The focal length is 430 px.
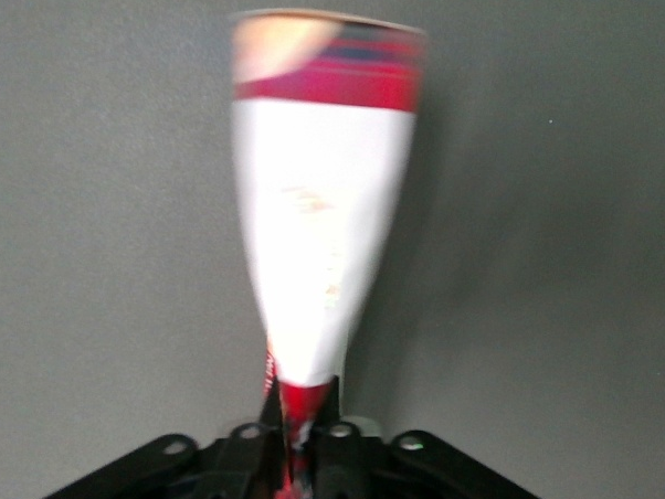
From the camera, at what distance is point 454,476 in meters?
0.094

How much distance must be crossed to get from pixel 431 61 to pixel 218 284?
0.138m

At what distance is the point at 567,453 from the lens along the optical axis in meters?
0.236

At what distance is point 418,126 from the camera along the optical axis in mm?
187

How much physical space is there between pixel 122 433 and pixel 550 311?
0.233 m

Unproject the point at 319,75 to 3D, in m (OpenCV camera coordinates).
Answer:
(-0.003, -0.045, 0.111)

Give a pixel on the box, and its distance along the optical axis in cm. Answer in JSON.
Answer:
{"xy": [318, 205], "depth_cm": 11.7}

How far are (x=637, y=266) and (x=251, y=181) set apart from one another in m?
0.193

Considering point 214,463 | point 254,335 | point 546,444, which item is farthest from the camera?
point 546,444

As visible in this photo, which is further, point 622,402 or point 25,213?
point 622,402

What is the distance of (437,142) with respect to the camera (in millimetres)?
188

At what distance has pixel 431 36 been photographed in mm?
177

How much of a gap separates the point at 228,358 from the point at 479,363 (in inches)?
5.08

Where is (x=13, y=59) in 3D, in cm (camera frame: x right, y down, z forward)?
(-13.2, -7.9, 17.7)

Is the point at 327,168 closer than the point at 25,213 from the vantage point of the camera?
Yes

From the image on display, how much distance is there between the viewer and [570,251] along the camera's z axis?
0.203m

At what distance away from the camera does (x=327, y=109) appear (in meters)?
0.113

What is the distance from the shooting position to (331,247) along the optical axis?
11.9cm
